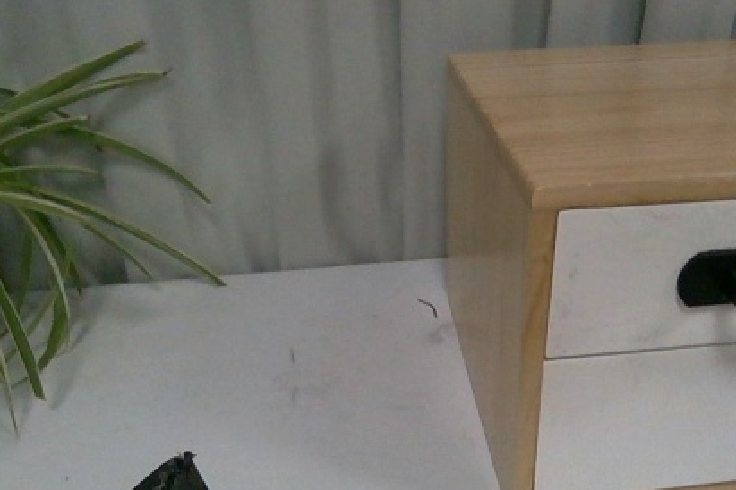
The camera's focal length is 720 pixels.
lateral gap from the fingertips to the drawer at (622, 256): 8.9cm right
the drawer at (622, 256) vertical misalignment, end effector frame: 7.6cm down
